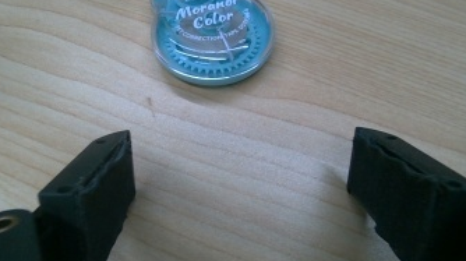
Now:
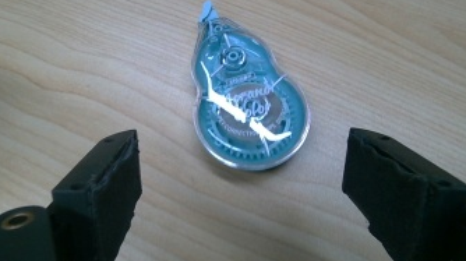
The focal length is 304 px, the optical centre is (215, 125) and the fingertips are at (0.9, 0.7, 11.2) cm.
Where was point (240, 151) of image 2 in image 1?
[202, 67]
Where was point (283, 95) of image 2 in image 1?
[248, 18]
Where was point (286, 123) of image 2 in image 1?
[252, 41]
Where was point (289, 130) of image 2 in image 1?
[255, 48]
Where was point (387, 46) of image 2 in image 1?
out of view
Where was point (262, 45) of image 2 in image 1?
out of view
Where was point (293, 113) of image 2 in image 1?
[258, 33]
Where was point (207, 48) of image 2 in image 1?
out of view
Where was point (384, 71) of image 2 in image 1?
[349, 2]
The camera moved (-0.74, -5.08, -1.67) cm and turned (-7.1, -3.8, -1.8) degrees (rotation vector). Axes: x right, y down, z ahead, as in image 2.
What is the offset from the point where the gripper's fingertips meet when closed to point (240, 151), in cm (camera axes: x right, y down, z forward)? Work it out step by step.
Same point in image 1: (202, 67)
Lens distortion: small
Without the rotation = (202, 67) rotated by (7.1, 3.8, 1.8) degrees = (225, 27)
Parallax in y = 27 - 151 = -124 px
Pixels from centre = 27 - 125 = -98 px
Depth = (focal length * move down - pixels from centre * move ahead) / parallax = (304 * (-5.08) - (-98) * (-1.67)) / (-124) = (-1544.32 - 163.66) / (-124) = -1707.98 / (-124) = 13.8 cm
Right of the camera = (x - centre x) * depth / focal length = (240 - 215) * 13.8 / 304 = 1.1 cm
Down from the camera = (y - centre y) * depth / focal length = (151 - 125) * 13.8 / 304 = 1.2 cm
Offset = (right, down, depth) - fingertips = (1.1, 1.2, 13.8) - (0.9, 0.7, 11.2) = (0.2, 0.5, 2.6) cm
Between the fingers? no
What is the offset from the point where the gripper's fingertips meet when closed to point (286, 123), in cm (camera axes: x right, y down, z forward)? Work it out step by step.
Same point in image 1: (252, 41)
Lens distortion: small
Without the rotation = (252, 41) rotated by (7.1, 3.8, 1.8) degrees = (278, -1)
Parallax in y = -1 - 123 = -124 px
Pixels from centre = -1 - 125 = -126 px
Depth = (focal length * move down - pixels from centre * move ahead) / parallax = (304 * (-5.08) - (-126) * (-1.67)) / (-124) = (-1544.32 - 210.42) / (-124) = -1754.74 / (-124) = 14.2 cm
Right of the camera = (x - centre x) * depth / focal length = (286 - 215) * 14.2 / 304 = 3.3 cm
Down from the camera = (y - centre y) * depth / focal length = (123 - 125) * 14.2 / 304 = -0.1 cm
Offset = (right, down, depth) - fingertips = (3.3, -0.1, 14.2) - (0.9, 0.7, 11.2) = (2.4, -0.8, 3.0) cm
Between the fingers? no
